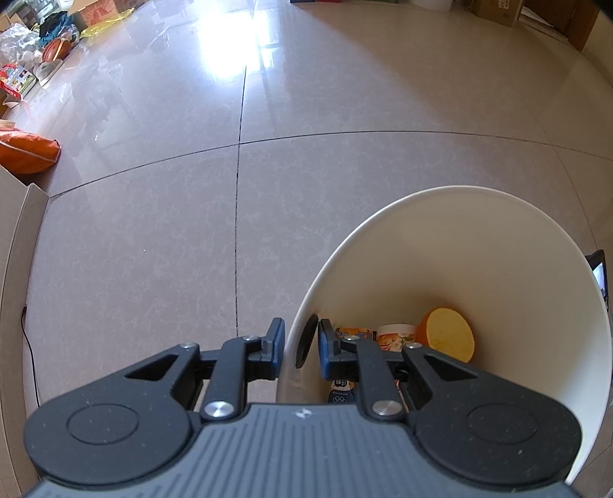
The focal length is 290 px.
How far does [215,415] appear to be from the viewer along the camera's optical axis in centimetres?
6.0

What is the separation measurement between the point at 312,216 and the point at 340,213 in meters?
0.042

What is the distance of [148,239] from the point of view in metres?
0.444

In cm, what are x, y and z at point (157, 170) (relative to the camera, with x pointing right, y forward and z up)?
(-27.5, 49.7, 16.5)

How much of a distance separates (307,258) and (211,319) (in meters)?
0.163

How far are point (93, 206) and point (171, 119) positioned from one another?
254 millimetres

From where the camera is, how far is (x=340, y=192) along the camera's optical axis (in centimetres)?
45.7

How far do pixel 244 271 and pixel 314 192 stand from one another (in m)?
0.165

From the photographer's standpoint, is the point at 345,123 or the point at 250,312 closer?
the point at 250,312

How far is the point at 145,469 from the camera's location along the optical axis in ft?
0.126

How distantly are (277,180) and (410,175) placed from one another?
22.9cm

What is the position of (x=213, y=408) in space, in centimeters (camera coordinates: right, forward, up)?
(-2.2, 6.3, -3.8)

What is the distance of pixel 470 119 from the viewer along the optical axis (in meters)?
0.521

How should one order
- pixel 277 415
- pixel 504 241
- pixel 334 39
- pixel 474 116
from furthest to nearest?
1. pixel 334 39
2. pixel 474 116
3. pixel 504 241
4. pixel 277 415

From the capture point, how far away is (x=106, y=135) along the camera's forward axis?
558 millimetres

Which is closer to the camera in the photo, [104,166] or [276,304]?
[276,304]

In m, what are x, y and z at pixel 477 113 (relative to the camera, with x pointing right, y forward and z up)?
(0.421, 0.530, 0.338)

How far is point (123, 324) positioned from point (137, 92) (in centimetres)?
63.0

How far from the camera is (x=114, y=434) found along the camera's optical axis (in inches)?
1.79

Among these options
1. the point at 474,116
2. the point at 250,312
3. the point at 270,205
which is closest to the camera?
the point at 250,312

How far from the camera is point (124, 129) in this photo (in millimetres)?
556

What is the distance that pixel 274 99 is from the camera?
550mm

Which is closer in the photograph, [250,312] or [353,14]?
[250,312]
